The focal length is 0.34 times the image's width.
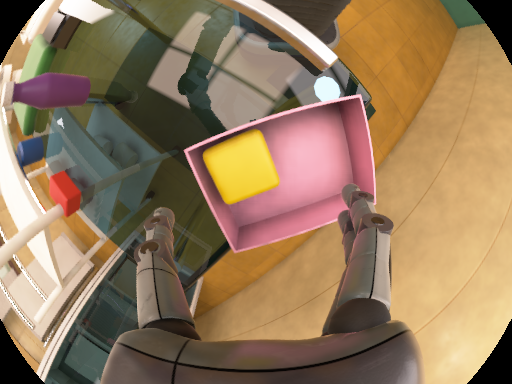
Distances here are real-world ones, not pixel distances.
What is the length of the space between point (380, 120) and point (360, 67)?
0.367 meters

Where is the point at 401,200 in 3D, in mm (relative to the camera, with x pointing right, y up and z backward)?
(766, -45, -677)

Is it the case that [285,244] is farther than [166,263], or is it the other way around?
[285,244]

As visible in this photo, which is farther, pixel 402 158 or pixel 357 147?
pixel 402 158

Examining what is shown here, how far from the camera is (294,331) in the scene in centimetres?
68.9

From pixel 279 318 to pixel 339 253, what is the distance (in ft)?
1.740

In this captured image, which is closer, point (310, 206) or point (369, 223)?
point (369, 223)

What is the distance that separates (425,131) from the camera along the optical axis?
26.98 inches

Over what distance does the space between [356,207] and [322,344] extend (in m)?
0.080

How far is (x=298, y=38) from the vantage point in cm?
14.5

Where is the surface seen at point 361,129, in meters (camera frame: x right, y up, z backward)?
(0.125, 0.074, -0.167)

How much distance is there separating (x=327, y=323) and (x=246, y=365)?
1.91 inches

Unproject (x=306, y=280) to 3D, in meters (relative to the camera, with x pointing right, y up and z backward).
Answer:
(0.303, -0.531, -0.907)

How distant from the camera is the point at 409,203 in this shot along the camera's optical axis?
0.622 m

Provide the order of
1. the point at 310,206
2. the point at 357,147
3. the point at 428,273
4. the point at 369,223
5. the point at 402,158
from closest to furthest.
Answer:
the point at 369,223
the point at 357,147
the point at 310,206
the point at 428,273
the point at 402,158

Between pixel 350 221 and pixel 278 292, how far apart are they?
111.9cm

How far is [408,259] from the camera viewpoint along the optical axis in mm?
480

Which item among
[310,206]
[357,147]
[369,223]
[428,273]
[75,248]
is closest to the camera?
[369,223]

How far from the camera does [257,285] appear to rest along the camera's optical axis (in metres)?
1.248

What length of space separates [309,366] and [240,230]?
23.9cm

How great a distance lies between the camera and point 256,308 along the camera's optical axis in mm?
1052

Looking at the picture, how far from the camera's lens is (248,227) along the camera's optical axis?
9.97 inches

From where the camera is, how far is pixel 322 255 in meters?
0.945
